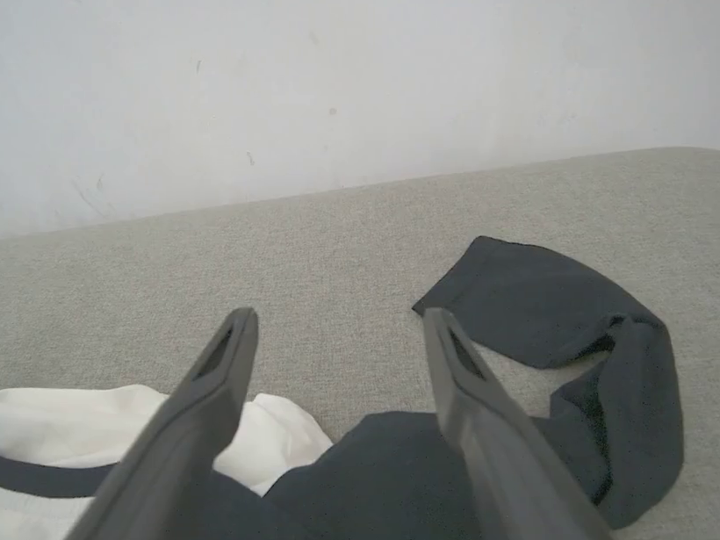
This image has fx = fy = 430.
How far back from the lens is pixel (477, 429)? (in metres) around 0.080 metres
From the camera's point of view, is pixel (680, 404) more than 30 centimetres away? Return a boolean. false
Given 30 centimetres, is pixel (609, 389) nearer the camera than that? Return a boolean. true
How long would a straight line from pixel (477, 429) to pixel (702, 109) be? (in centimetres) around 70.7 centimetres
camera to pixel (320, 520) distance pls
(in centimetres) around 17.4 centimetres
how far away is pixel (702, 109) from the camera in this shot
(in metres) around 0.580 metres
